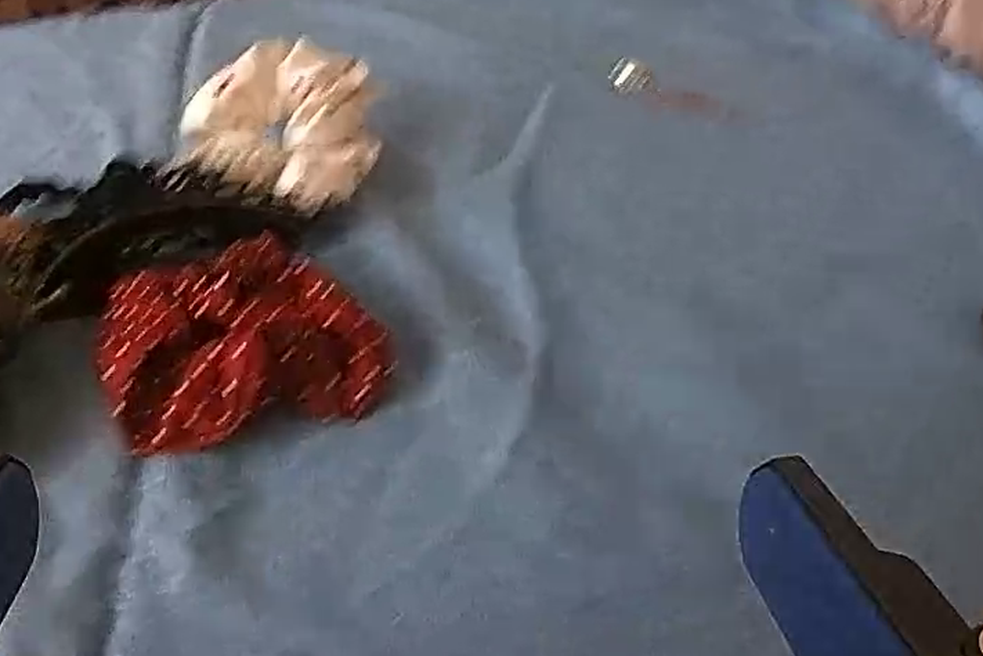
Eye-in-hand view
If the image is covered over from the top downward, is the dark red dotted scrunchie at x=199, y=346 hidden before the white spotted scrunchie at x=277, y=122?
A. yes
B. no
B. no

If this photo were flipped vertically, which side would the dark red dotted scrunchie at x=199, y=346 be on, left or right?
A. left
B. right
A. left

